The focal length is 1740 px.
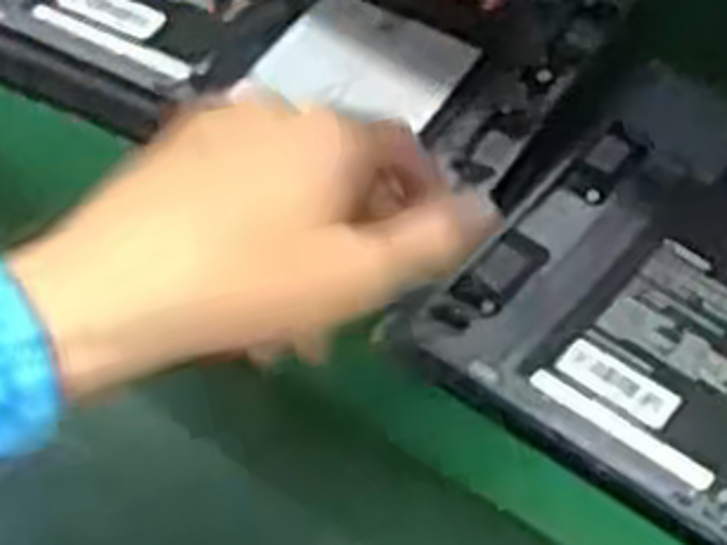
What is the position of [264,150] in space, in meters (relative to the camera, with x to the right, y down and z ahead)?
(-0.028, -0.036, 0.523)

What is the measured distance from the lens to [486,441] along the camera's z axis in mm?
594

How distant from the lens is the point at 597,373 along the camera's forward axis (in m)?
0.60

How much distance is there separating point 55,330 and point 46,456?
0.416 feet

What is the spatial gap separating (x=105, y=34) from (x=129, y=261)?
24.6cm

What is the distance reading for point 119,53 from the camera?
0.72 metres

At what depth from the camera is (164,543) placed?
59.3 cm

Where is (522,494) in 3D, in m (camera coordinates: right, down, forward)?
(0.053, 0.074, 0.584)

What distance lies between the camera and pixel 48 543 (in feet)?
1.96

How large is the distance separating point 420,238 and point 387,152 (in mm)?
41

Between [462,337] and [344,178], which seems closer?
[344,178]

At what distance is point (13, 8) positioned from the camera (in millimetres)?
742

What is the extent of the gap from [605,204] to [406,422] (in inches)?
4.56

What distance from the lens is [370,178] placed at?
559mm

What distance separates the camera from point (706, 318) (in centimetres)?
61.0

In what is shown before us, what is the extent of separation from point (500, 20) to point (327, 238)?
227 mm

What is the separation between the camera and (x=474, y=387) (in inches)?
23.75

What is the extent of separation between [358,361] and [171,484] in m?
0.07

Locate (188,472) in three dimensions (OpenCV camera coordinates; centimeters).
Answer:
(-5.8, 6.7, 60.2)
